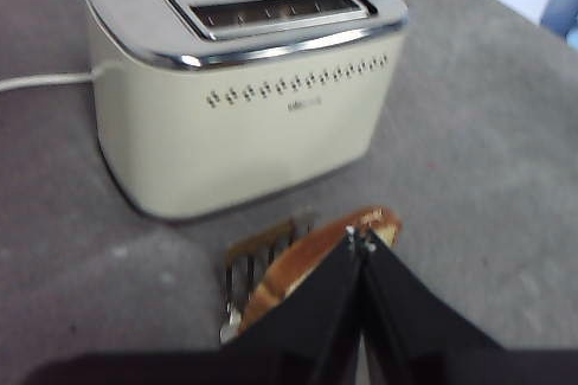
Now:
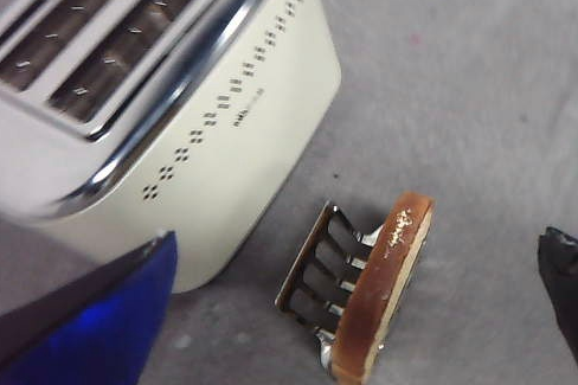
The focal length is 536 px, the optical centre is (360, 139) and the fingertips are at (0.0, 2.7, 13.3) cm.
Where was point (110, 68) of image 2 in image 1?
[235, 19]
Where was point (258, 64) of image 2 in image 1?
[331, 81]
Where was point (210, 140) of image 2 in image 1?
[269, 102]
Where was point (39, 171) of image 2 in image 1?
[160, 32]
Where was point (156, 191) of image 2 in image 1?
[217, 104]
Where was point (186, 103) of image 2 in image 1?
[277, 62]
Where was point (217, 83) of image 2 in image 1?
[302, 66]
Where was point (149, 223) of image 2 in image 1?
[194, 123]
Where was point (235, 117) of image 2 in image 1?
[293, 102]
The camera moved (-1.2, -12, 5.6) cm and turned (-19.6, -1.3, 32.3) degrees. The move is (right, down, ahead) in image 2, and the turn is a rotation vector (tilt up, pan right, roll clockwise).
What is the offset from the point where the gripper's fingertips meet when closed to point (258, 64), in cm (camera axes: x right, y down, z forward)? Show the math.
Same point in image 1: (331, 81)
Lens distortion: small
With the camera's turn undone = (331, 81) rotated by (19.6, 1.3, -32.3) degrees = (258, -84)
Parallax in y = -84 - 64 = -148 px
Pixels from centre = -84 - 139 = -223 px
Depth = (focal length * move down - pixels from centre * move ahead) / parallax = (536 * (-12) - (-223) * 5.6) / (-148) = (-6432 - (-1248.8)) / (-148) = -5183.2 / (-148) = 35.0 cm
Right of the camera = (x - centre x) * depth / focal length = (258 - 360) * 35.0 / 536 = -6.7 cm
Down from the camera = (y - centre y) * depth / focal length = (64 - 139) * 35.0 / 536 = -4.9 cm
Offset = (right, down, depth) - fingertips = (-6.7, -4.9, 35.0) - (0.0, 2.7, 13.3) = (-6.7, -7.6, 21.7) cm
Between the fingers? no
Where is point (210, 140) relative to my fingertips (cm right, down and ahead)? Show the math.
Same point in image 1: (269, 102)
Lens distortion: small
With the camera's turn undone = (269, 102) rotated by (19.6, 1.3, -32.3) degrees = (216, -26)
Parallax in y = -26 - 140 = -166 px
Pixels from centre = -26 - 139 = -165 px
Depth = (focal length * move down - pixels from centre * move ahead) / parallax = (536 * (-12) - (-165) * 5.6) / (-166) = (-6432 - (-924)) / (-166) = -5508 / (-166) = 33.2 cm
Right of the camera = (x - centre x) * depth / focal length = (210 - 360) * 33.2 / 536 = -9.3 cm
Down from the camera = (y - centre y) * depth / focal length = (140 - 139) * 33.2 / 536 = 0.1 cm
Offset = (right, down, depth) - fingertips = (-9.3, 0.1, 33.2) - (0.0, 2.7, 13.3) = (-9.3, -2.6, 19.9) cm
Between the fingers? no
